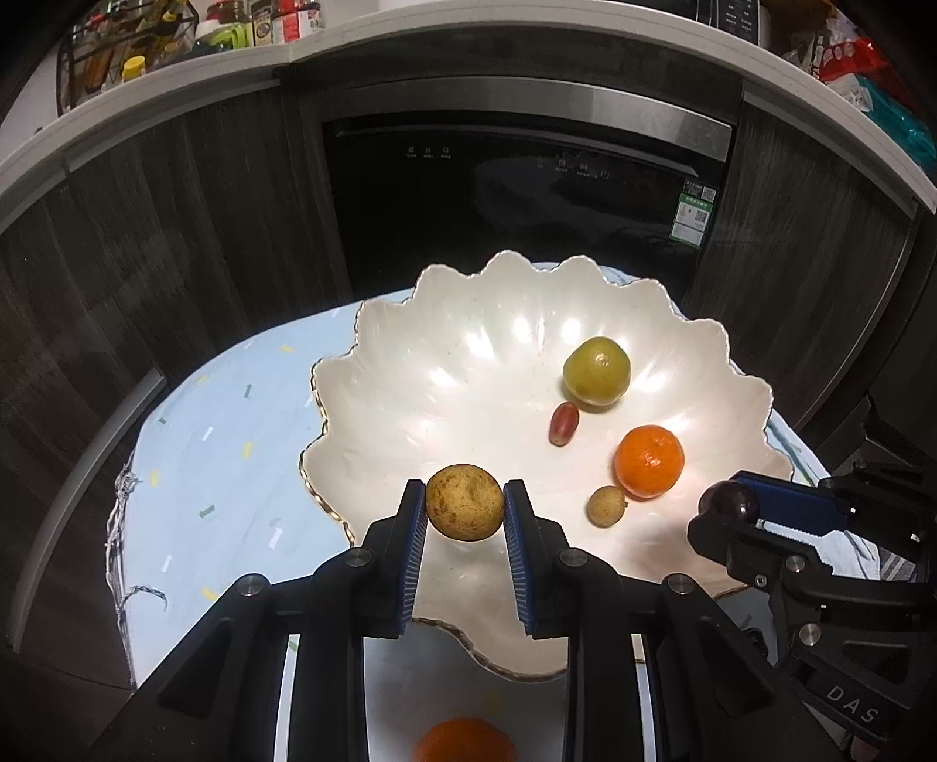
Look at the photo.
Q1. If the camera's view of one object were obstructed by the other after lining them up, which would be doing the obstructing, the green fruit at [597, 371] or the round yellow-brown fruit at [463, 496]?
A1. the round yellow-brown fruit

Q2. For the sentence 'the round yellow-brown fruit at [463, 496] is ___ than the green fruit at [597, 371]', which word would give a correct statement, smaller or bigger?
A2. smaller

Q3. If a list named the round yellow-brown fruit at [463, 496] as the bulky one and the green fruit at [597, 371] as the compact one, would the list contain an error?
A3. yes

Q4. With view-space z negative in front of the camera, would the green fruit at [597, 371] or the round yellow-brown fruit at [463, 496] have a z of smaller magnitude? Answer the round yellow-brown fruit at [463, 496] or the green fruit at [597, 371].
A4. the round yellow-brown fruit

